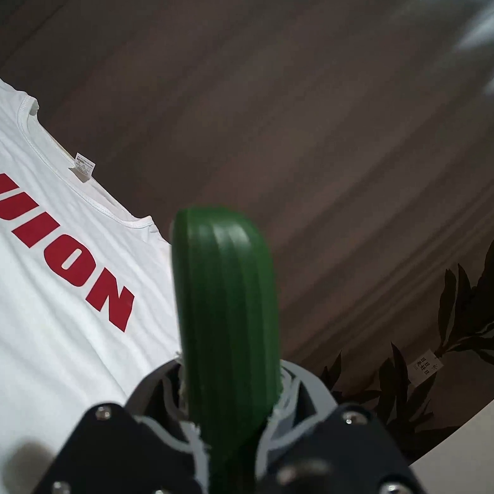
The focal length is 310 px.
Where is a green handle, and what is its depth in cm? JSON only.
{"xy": [221, 258], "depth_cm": 8.1}
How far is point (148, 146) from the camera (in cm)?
94.2
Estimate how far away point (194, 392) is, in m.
0.09
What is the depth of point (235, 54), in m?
0.88
